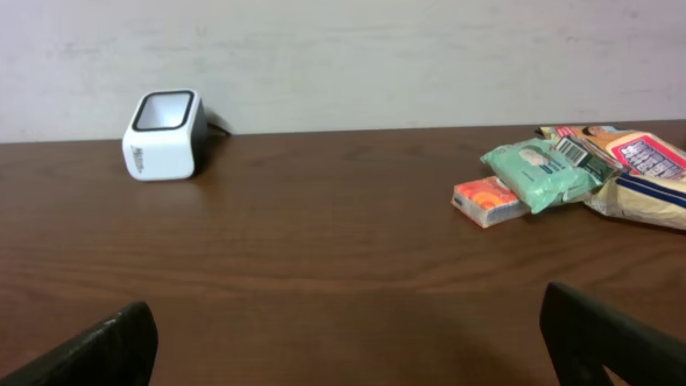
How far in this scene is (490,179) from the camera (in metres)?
0.424

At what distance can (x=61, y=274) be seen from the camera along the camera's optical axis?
353 millimetres

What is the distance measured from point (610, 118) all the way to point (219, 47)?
632 mm

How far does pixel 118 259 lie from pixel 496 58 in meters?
0.561

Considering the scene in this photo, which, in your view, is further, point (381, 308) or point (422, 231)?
point (422, 231)

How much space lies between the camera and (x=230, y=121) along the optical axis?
612 mm

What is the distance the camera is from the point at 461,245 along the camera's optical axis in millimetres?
370

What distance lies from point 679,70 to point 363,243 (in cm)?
58.7

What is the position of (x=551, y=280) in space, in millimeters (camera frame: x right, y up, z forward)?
(180, -75, 327)

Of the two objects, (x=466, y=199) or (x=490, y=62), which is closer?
(x=466, y=199)

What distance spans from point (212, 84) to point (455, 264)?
449 mm

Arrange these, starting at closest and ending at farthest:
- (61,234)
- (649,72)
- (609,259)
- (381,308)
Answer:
1. (381,308)
2. (609,259)
3. (61,234)
4. (649,72)

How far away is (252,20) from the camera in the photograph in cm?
53.0

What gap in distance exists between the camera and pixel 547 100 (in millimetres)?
601

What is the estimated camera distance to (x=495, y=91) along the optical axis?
592 mm

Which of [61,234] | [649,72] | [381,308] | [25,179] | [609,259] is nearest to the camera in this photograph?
[381,308]

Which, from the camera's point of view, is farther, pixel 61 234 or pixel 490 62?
pixel 490 62

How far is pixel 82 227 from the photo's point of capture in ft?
1.365

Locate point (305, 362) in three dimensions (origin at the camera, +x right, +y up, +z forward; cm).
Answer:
(-2.7, -12.1, 27.0)

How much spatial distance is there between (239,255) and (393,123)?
1.157ft

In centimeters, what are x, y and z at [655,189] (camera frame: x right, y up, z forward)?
(29.0, 0.3, 35.1)

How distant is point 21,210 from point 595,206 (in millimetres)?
658

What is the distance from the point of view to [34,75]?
0.574 m
